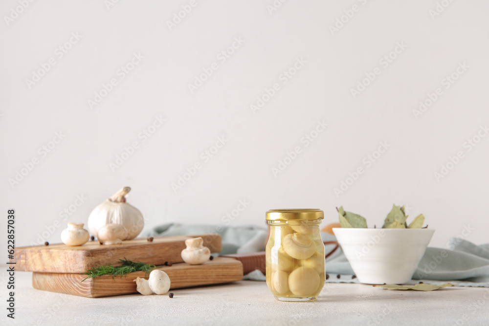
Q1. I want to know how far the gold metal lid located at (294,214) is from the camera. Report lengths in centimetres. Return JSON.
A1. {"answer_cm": 77.7}

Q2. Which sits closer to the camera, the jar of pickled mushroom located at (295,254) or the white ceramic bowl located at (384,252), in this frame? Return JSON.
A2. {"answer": "jar of pickled mushroom"}

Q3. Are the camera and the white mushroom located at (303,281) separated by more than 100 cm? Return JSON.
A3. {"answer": false}

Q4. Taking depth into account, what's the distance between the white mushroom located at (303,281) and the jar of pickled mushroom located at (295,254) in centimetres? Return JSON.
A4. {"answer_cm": 3.2}

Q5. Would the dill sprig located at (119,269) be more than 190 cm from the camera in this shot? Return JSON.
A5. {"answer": false}

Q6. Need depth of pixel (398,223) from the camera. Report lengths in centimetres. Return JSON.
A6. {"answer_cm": 90.4}

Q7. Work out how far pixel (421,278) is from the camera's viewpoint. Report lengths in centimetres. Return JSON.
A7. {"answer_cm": 95.9}

